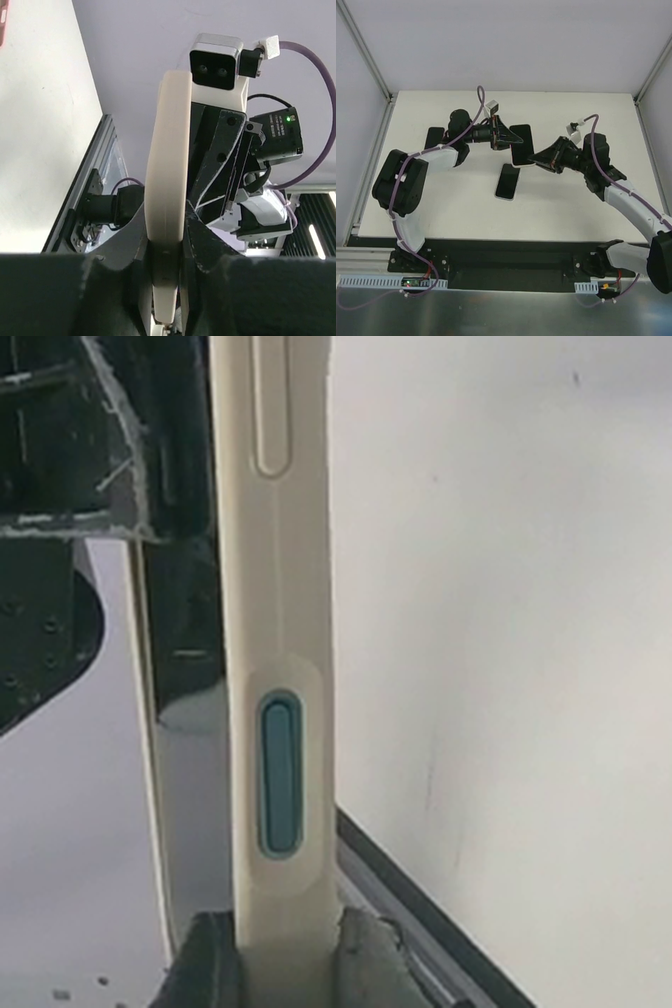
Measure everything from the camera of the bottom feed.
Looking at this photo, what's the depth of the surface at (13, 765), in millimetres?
The camera is 817 millimetres from the surface at (13, 765).
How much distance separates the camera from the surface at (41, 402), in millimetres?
Its depth is about 204 millimetres.
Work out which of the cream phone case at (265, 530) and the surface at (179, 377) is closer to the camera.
Looks like the cream phone case at (265, 530).
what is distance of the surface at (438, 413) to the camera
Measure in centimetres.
58.6 centimetres, roughly.
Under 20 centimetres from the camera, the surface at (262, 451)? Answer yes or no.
Yes.
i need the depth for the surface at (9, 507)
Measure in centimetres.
It's about 21.0 centimetres away.
